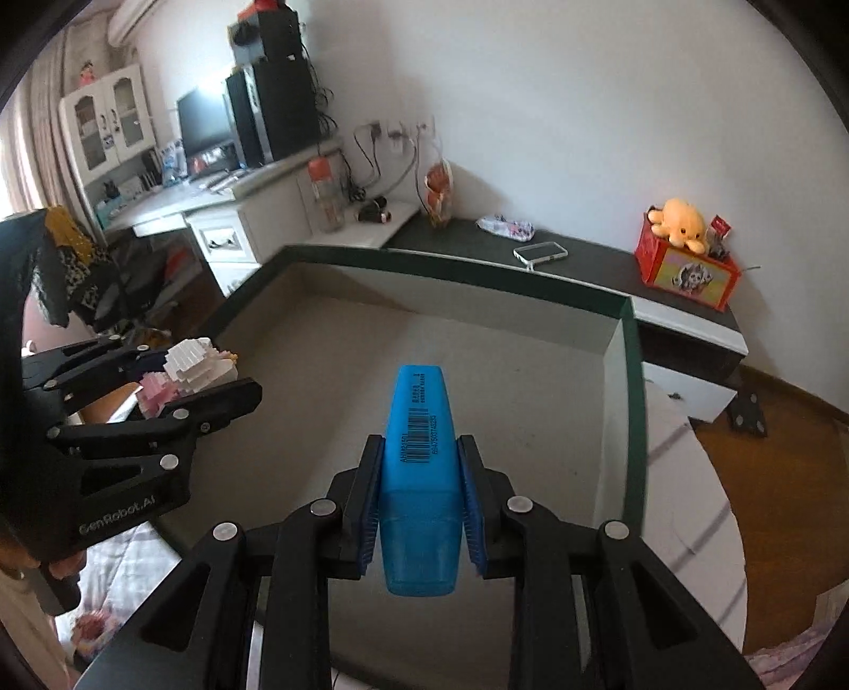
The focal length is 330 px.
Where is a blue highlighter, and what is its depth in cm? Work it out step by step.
Location: (419, 473)
Opposite edges: (380, 480), (460, 480)
Apparent size = 460 - 380 = 80 px
Actual size ≈ 2.5 cm
Distance = focal length · actual size / apparent size = 330 · 2.5 / 80 = 10.3 cm
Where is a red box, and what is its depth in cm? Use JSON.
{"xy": [676, 269], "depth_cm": 69.5}
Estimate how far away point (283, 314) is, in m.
0.265
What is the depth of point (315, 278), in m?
0.269
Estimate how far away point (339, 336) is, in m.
0.247
